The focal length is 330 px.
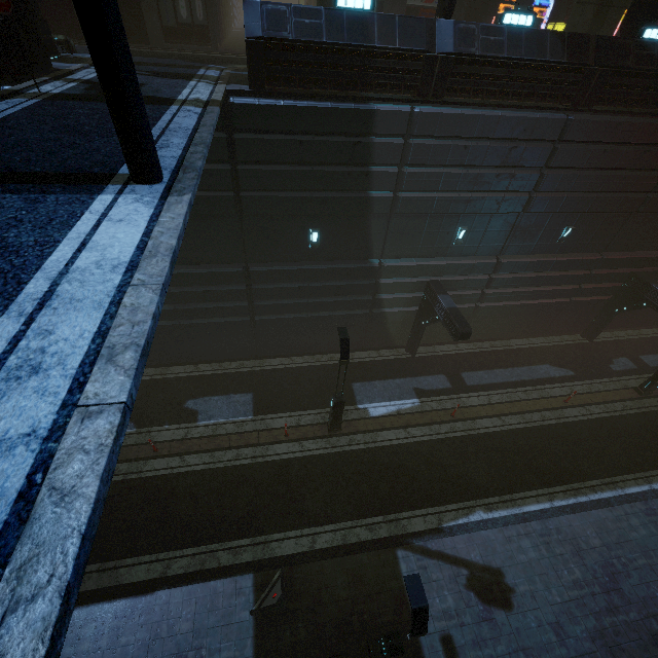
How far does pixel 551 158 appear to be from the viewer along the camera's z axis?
12.9 metres

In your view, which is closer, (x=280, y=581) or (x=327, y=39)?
(x=327, y=39)

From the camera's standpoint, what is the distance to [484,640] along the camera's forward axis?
10445 millimetres

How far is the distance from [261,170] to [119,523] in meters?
13.7

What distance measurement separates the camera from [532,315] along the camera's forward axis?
772 inches

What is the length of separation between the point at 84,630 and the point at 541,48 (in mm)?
23491

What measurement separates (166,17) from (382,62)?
1385 centimetres

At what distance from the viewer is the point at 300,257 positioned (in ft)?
46.8

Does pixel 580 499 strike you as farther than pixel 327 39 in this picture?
Yes

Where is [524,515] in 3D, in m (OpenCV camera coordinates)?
(7.87, 7.50, 13.22)

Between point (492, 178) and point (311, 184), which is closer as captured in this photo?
point (311, 184)

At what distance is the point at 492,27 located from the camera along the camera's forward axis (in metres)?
10.6

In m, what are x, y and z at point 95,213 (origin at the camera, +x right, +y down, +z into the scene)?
(-2.72, -1.35, 3.83)

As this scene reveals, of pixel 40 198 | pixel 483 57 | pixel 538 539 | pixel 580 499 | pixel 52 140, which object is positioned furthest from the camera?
pixel 580 499

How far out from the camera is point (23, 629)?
130 centimetres

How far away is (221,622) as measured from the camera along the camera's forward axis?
33.8 feet

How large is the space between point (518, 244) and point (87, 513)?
18162 mm

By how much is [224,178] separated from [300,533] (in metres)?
13.1

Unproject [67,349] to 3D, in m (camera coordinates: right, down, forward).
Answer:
(-1.89, 0.15, 2.38)

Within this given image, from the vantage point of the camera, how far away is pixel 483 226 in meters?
14.7

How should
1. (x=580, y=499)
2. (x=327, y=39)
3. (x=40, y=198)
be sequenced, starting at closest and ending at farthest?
(x=40, y=198) < (x=327, y=39) < (x=580, y=499)

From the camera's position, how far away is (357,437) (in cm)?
1517

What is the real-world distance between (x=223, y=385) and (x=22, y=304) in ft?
48.2
